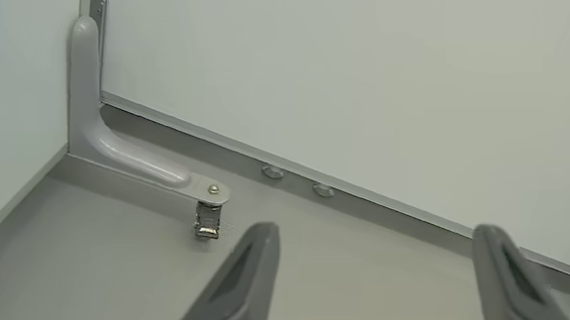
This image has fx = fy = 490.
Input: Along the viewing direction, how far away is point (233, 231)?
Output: 80.3cm.
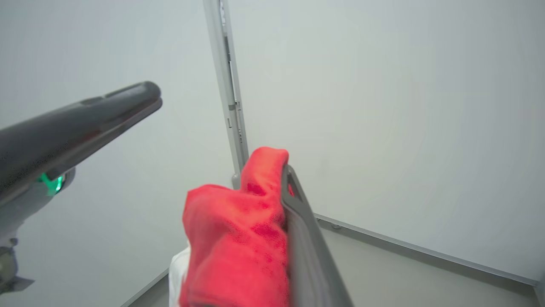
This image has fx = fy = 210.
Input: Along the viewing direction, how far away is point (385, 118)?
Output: 59.6cm.
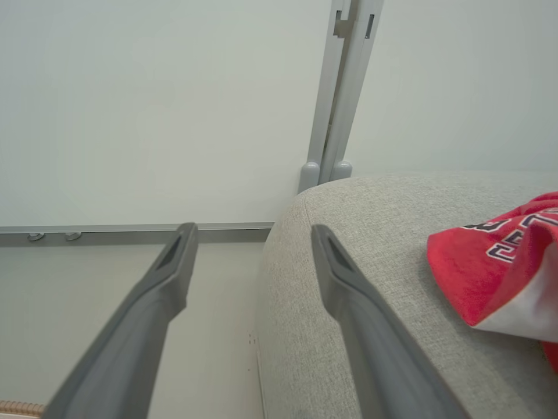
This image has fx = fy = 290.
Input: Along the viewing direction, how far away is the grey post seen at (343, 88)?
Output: 58.6cm.
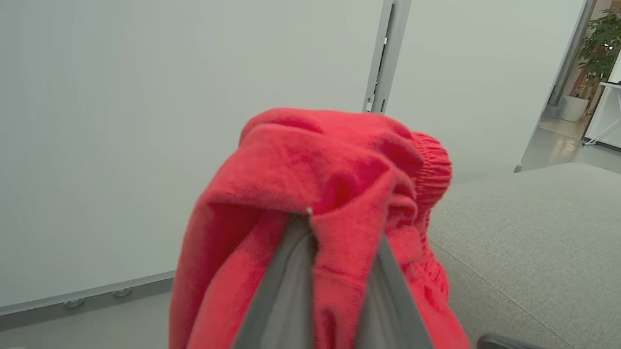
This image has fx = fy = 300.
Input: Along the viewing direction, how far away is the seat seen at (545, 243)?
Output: 51.1cm.
